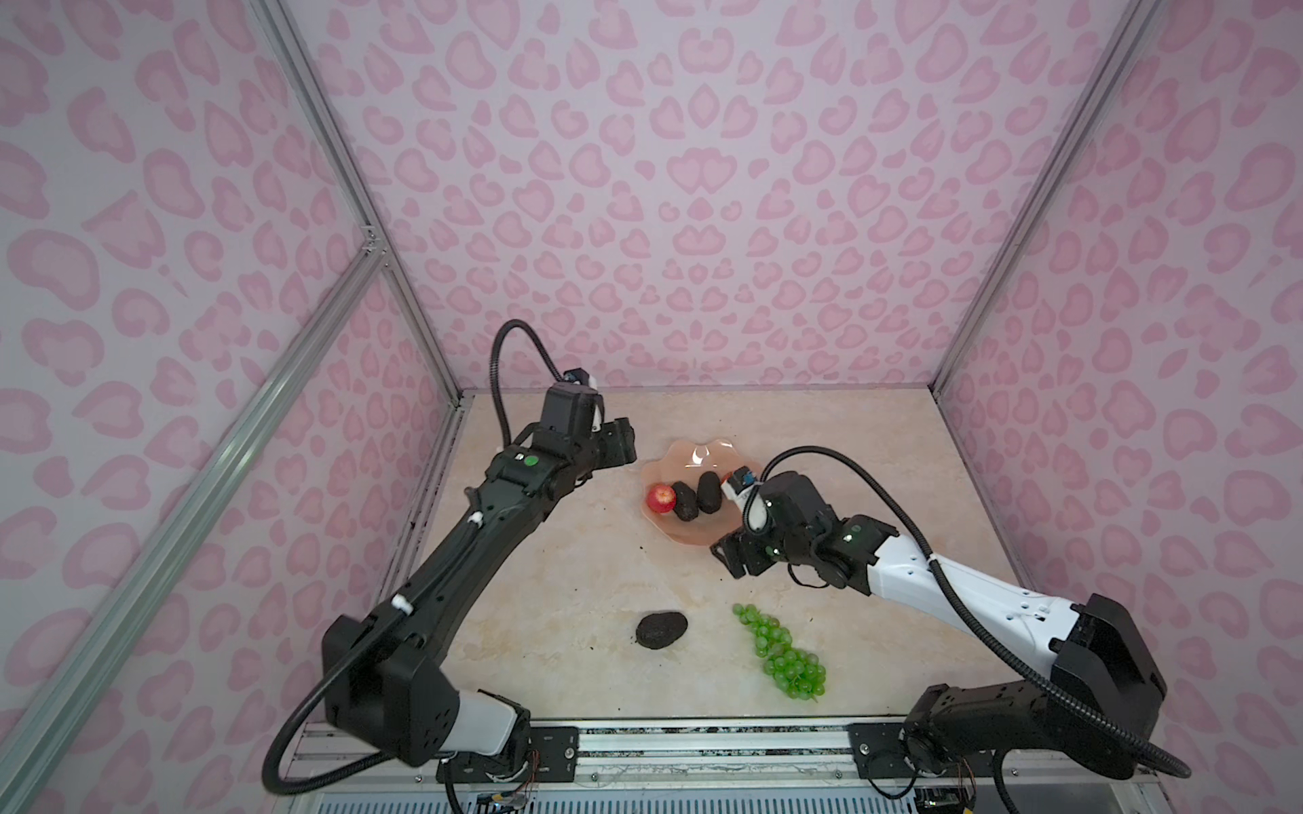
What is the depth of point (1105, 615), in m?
0.436
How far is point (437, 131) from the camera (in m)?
0.834
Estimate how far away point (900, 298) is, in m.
1.079
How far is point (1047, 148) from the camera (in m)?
0.854
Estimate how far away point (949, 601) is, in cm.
47.8
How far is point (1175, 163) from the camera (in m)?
0.689
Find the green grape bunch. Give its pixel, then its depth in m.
(800, 673), 0.786 m
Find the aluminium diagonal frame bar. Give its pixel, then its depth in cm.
(159, 561), 52.8 cm
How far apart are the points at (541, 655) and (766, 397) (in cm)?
74.3
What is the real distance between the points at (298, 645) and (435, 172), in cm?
80.1
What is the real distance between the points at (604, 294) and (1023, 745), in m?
0.962
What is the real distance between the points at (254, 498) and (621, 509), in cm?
57.8
